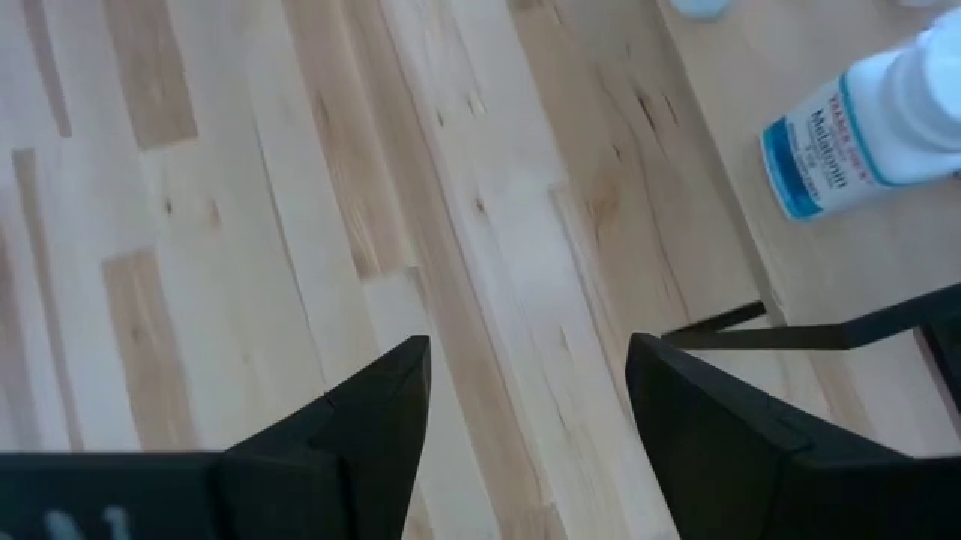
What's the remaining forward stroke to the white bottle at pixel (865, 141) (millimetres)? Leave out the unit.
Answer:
87
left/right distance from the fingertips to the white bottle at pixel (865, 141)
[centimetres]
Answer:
right by 13.0
